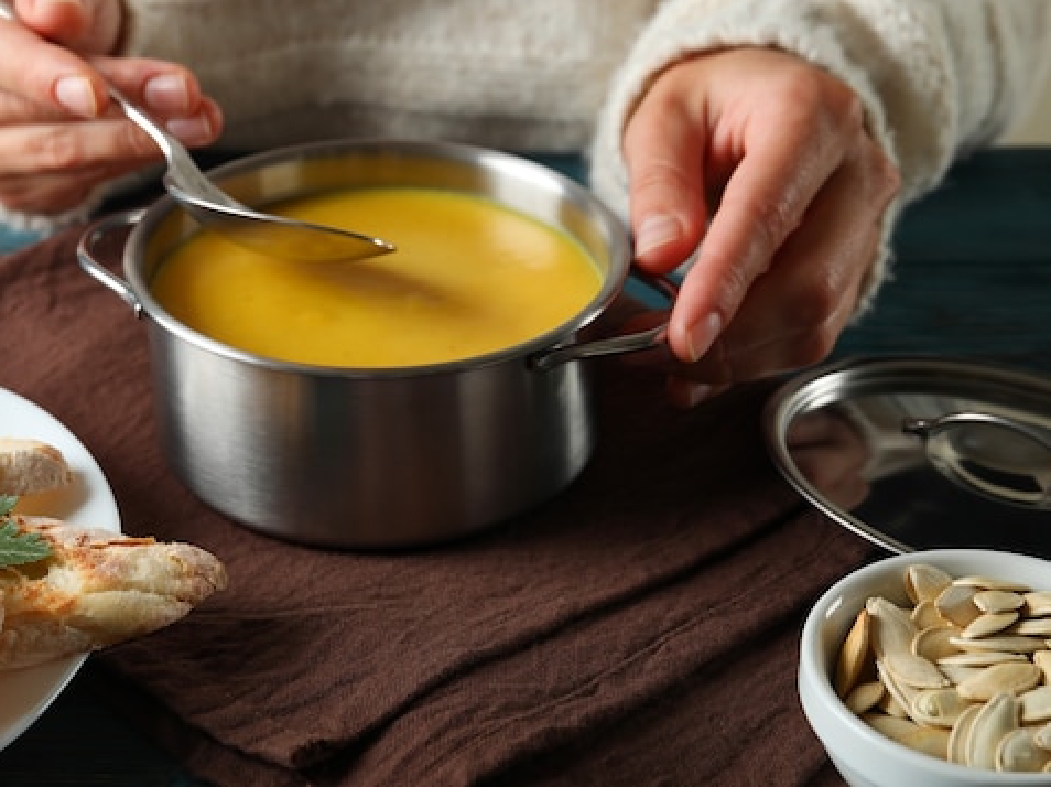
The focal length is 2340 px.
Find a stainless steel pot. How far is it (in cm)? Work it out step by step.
Location: (375, 415)
Endpoints: (155, 375), (657, 336)
Size in pixels = √((657 − 155)² + (375 − 336)²) = 504 px
Physical size ≈ 15.0 cm
Depth = focal length × physical size ÷ size in pixels = 2340 × 15.0 ÷ 504 = 69.6 cm
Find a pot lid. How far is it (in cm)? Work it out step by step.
Location: (919, 453)
Endpoints: (765, 419), (1049, 479)
Size in pixels = √((1049 − 765)² + (479 − 419)²) = 290 px
Physical size ≈ 9.2 cm
Depth = focal length × physical size ÷ size in pixels = 2340 × 9.2 ÷ 290 = 74.2 cm
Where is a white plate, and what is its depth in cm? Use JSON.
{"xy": [78, 505], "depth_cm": 70.0}
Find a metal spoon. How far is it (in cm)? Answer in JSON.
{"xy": [175, 155], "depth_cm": 79.0}
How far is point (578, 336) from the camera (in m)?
0.691
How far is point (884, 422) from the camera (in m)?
0.754
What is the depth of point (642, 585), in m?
0.692
